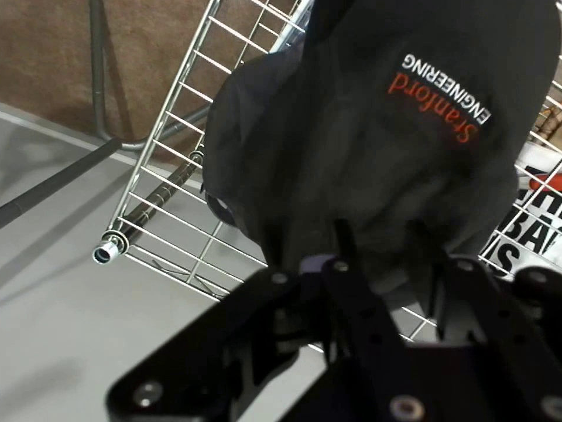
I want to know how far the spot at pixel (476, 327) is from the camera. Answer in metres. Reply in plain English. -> The scene depth at the spot at pixel (476, 327) is 0.097 meters.
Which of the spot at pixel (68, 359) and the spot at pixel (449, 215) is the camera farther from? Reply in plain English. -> Between the spot at pixel (68, 359) and the spot at pixel (449, 215), the one lying at greater depth is the spot at pixel (68, 359).
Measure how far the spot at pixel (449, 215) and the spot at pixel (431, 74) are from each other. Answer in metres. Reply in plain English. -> Taking depth into account, the spot at pixel (449, 215) and the spot at pixel (431, 74) are 0.091 meters apart.
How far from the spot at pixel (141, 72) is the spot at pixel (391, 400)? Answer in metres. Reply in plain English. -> The distance of the spot at pixel (391, 400) from the spot at pixel (141, 72) is about 1.412 meters.
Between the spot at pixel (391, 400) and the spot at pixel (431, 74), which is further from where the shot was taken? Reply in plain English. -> Ranking the spot at pixel (431, 74) and the spot at pixel (391, 400) by depth, the farther comes out as the spot at pixel (431, 74).
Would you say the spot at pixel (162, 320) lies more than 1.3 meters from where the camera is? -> No.
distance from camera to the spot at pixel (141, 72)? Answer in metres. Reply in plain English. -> Along the camera's viewing axis, the spot at pixel (141, 72) is 1.332 meters out.
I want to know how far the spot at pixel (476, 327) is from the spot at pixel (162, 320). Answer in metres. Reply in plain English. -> The segment joining the spot at pixel (476, 327) and the spot at pixel (162, 320) has a length of 0.779 meters.
